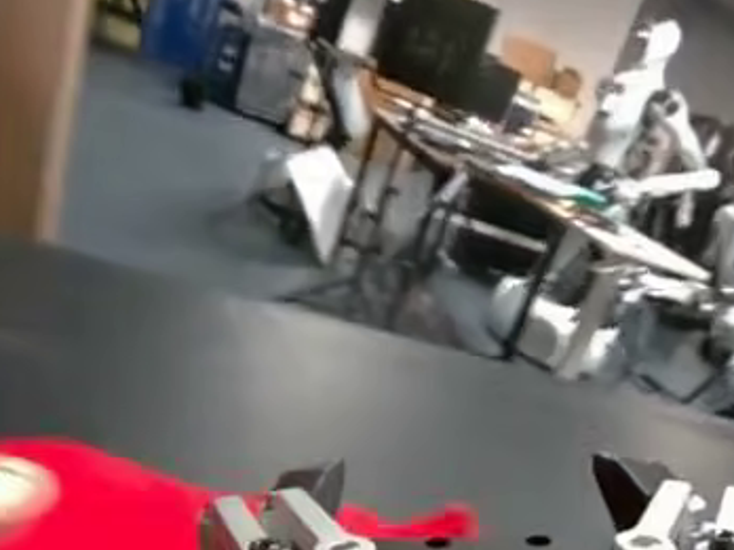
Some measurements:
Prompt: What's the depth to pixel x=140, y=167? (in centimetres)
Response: About 377.5 centimetres.

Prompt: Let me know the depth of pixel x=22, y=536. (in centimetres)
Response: Maybe 25.6 centimetres.

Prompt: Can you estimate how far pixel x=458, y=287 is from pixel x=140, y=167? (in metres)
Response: They're about 1.770 metres apart.

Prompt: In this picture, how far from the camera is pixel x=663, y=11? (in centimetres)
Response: It's about 642.6 centimetres away.

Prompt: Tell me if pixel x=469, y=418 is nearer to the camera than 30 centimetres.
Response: no

